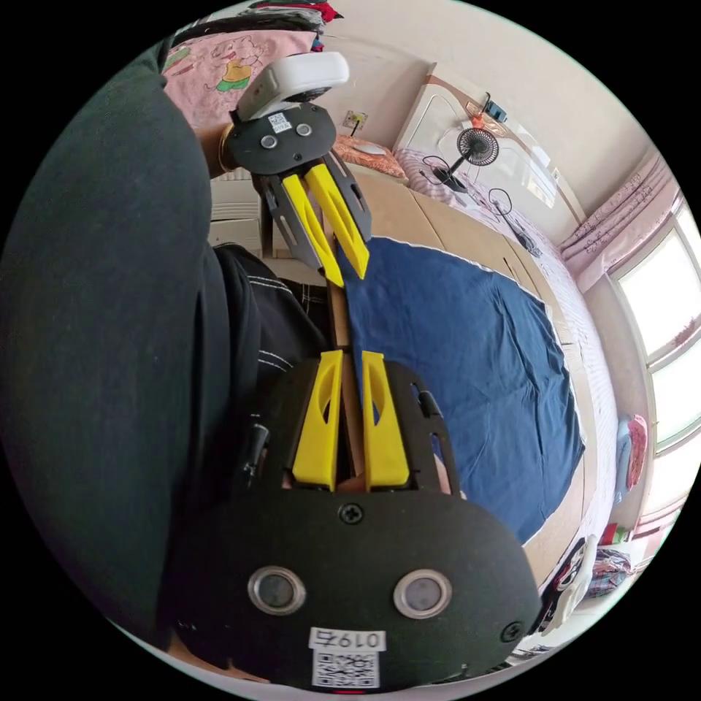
In the depth comparison of the spot at (491,250) and the spot at (487,388), the closer one is the spot at (487,388).
The range from the camera to the spot at (410,318) is 37 centimetres.
Along the camera's viewing axis, the spot at (478,231) is 71 centimetres out.
The camera sees the spot at (521,433) at a depth of 36 centimetres.
Seen from the camera, the spot at (495,236) lies at a depth of 78 centimetres.
Between the spot at (410,318) and the spot at (487,388), the distance is 22 centimetres.
From the viewpoint of this photo, the spot at (508,302) is 53 centimetres away.
